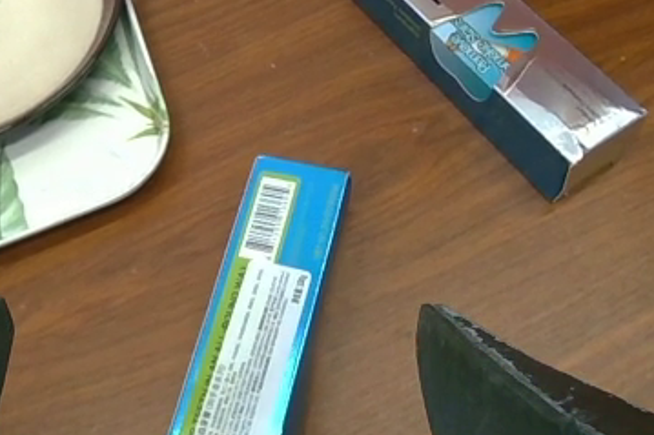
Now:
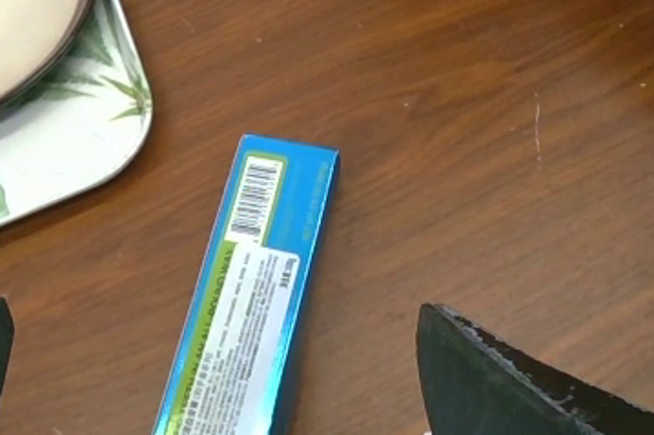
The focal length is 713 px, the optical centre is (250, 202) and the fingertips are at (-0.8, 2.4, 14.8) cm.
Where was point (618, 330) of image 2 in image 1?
[619, 351]
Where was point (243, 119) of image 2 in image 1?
[256, 141]
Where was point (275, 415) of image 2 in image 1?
[285, 429]
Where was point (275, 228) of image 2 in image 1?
[288, 246]
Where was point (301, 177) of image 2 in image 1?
[313, 197]
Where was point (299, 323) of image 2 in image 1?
[310, 338]
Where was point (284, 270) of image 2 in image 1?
[296, 286]
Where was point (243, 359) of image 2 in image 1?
[255, 371]
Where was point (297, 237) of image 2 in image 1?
[309, 255]
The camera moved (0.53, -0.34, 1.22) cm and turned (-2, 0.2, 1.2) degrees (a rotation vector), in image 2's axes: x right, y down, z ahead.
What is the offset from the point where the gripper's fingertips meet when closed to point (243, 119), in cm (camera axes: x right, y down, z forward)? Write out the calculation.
In image 1: (256, 141)
Lens distortion: small
Without the rotation = (256, 141) rotated by (2, -0.2, -1.2) degrees = (252, 116)
Parallax in x = 252 − 243 = 9 px, too small to triangulate
Depth by eye ≈ 39.2 cm
Right of the camera = (x − centre x) × depth / focal length = (243 − 250) × 39.2 / 713 = -0.4 cm
Down from the camera = (y − centre y) × depth / focal length = (119 − 202) × 39.2 / 713 = -4.6 cm
From the fingertips = (right, down, depth) − fingertips = (-0.4, -4.6, 39.2) − (-0.8, 2.4, 14.8) = (0.4, -7.0, 24.4) cm
Between the fingers? no
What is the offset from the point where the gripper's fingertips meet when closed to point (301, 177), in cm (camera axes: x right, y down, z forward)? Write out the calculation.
In image 1: (313, 197)
Lens distortion: small
Without the rotation = (313, 197) rotated by (2, -0.2, -1.2) degrees = (310, 171)
Parallax in x = 310 − 301 = 9 px, too small to triangulate
Depth by eye ≈ 32.8 cm
Right of the camera = (x − centre x) × depth / focal length = (301 − 250) × 32.8 / 713 = 2.3 cm
Down from the camera = (y − centre y) × depth / focal length = (177 − 202) × 32.8 / 713 = -1.2 cm
From the fingertips = (right, down, depth) − fingertips = (2.3, -1.2, 32.8) − (-0.8, 2.4, 14.8) = (3.1, -3.6, 18.0) cm
Between the fingers? no
